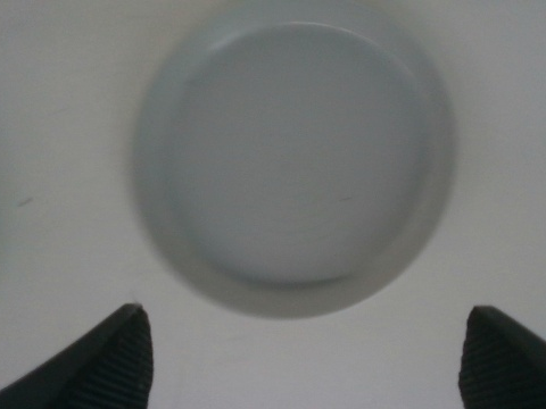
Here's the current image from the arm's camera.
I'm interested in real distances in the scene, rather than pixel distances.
point-to-point distance pixel (x=499, y=103)–pixel (x=445, y=107): 1.5 in
distance camera to pixel (x=272, y=269): 11.6 in
pixel (x=315, y=68) / pixel (x=272, y=269) distance: 4.8 in
range to pixel (x=315, y=68): 12.1 in
